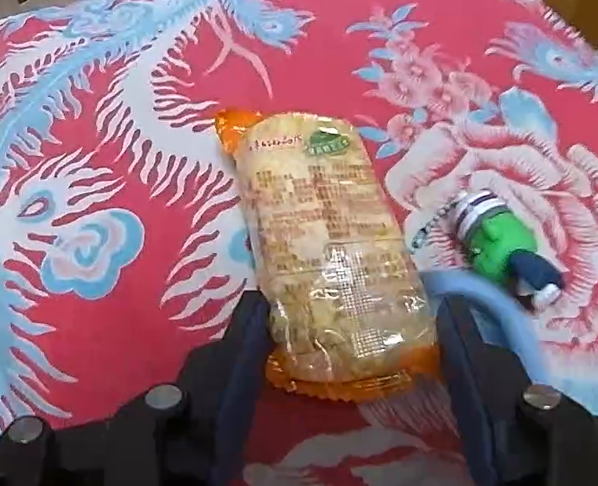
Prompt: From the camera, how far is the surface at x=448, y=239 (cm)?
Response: 15.6cm from the camera.

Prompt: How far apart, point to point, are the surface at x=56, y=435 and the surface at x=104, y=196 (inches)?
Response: Estimated: 3.9in.

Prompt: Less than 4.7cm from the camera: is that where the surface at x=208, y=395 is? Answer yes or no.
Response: no

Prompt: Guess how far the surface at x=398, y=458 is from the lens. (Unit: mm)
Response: 116mm or so.

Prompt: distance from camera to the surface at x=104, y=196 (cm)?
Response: About 16.0cm from the camera.

